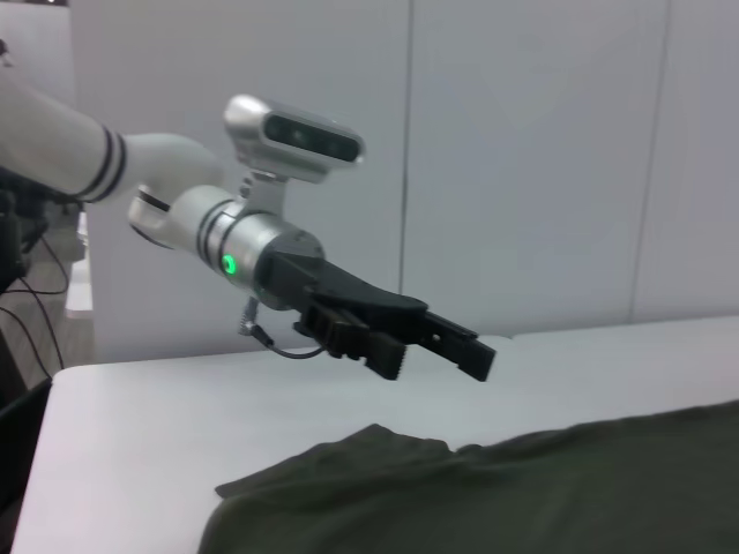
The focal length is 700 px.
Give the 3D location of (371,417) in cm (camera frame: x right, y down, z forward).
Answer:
(-0.5, 14.4, 73.1)

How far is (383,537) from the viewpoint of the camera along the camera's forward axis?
52.7cm

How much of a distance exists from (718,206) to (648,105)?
0.208 metres

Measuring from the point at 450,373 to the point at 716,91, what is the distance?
0.589 metres

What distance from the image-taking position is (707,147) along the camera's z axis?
3.453 feet

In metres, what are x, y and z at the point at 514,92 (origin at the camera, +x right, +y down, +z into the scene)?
(0.186, -0.252, 0.947)

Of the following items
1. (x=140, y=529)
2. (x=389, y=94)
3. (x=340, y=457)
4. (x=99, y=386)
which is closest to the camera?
(x=140, y=529)

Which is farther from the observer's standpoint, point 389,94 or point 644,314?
point 644,314

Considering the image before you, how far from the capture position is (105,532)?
20.90 inches

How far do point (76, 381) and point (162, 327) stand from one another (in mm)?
135

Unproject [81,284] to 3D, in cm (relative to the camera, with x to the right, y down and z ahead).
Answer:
(-59.1, 0.9, 141.5)

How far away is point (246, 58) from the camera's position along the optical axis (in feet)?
2.737

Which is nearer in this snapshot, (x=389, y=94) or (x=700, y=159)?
(x=389, y=94)

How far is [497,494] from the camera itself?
592mm

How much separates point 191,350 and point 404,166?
37.0 cm

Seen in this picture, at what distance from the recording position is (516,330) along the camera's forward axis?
104.4cm

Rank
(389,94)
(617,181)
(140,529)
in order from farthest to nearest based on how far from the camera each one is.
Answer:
(617,181) → (389,94) → (140,529)

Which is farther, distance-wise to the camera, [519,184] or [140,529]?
[519,184]

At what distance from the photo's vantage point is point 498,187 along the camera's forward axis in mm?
976

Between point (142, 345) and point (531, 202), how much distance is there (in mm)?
563

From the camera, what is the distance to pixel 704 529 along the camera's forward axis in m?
0.552

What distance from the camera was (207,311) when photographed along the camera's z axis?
90.9cm

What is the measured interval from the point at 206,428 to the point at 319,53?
0.464 m
